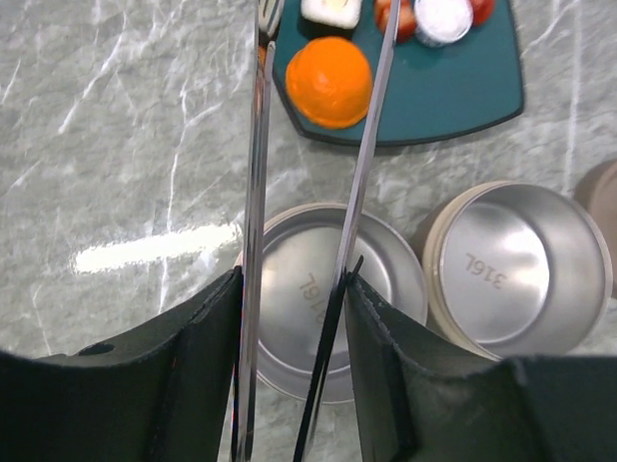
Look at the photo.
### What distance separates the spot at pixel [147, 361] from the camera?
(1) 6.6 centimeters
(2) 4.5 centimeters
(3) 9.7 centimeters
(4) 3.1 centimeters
1

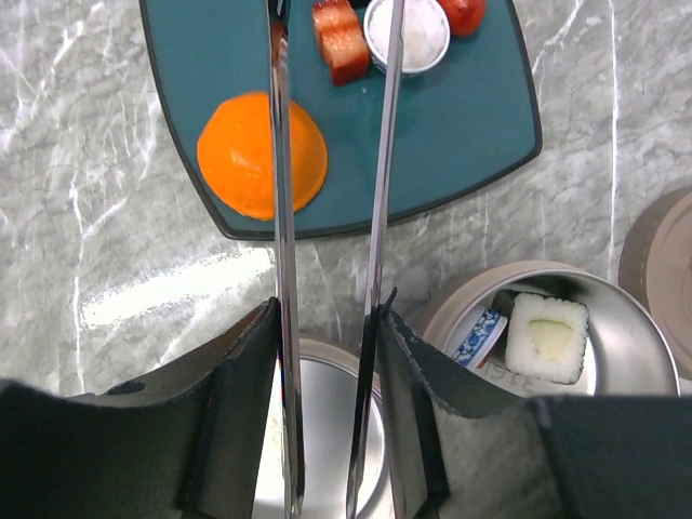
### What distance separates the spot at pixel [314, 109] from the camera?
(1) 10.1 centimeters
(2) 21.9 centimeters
2

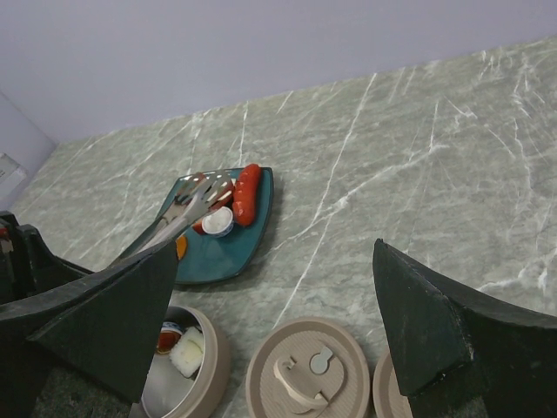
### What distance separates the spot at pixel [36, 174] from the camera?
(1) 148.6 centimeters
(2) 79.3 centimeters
2

